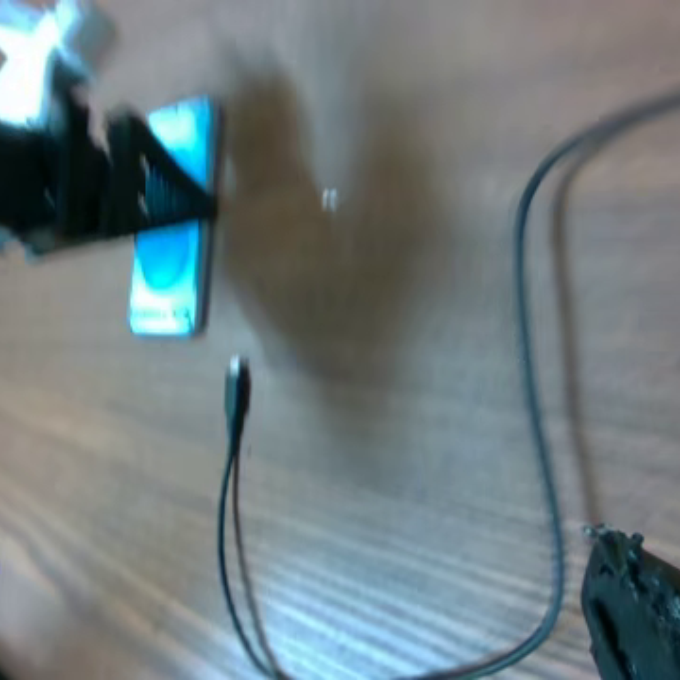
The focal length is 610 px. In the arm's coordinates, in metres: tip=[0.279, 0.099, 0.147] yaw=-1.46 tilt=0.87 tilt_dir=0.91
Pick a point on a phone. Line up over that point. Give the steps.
Phone: at (169, 289)
Spot straight below the gripper: (586, 485)
Gap right in the image ≈ -0.233 m
Gap up in the image ≈ 0.101 m
Image right, in the arm's axes = (cos(yaw), sin(yaw)) = (cos(-1.46), sin(-1.46)) = (0.111, -0.994)
Image up, in the arm's axes = (-sin(yaw), cos(yaw)) = (0.994, 0.111)
Move = gap right * image right + gap up * image up = -0.233 * (0.111, -0.994) + 0.101 * (0.994, 0.111) = (0.075, 0.243) m
New position = tip + move = (0.279, 0.099) + (0.075, 0.243) = (0.354, 0.342) m
Distance to move = sqrt(0.075^2 + 0.243^2) = 0.254 m
Lined up to begin with (within 0.02 m)? 0.254 >= 0.02, so no
